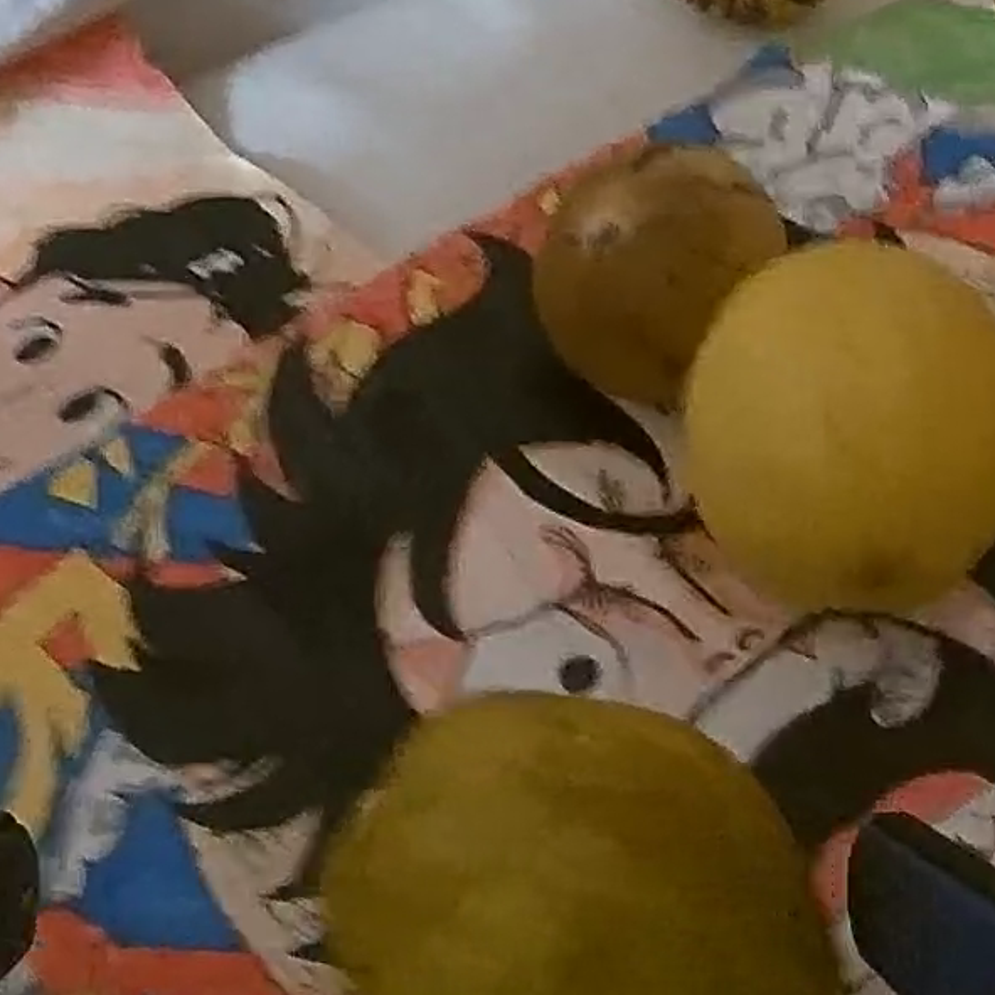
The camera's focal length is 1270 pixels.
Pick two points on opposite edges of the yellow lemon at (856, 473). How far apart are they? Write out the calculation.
Physical size: about 5.6 cm
Edges: (856, 241), (856, 608)
Size in pixels = 608 - 241 = 367 px
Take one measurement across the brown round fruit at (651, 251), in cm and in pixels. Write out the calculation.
Physical size: about 4.9 cm
Edges: (571, 367), (722, 152)
Size in pixels = sqrt((722 - 571)^2 + (367 - 152)^2) = 263 px
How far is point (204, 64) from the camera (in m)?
0.339
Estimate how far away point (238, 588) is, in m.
0.224
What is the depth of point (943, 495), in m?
0.173
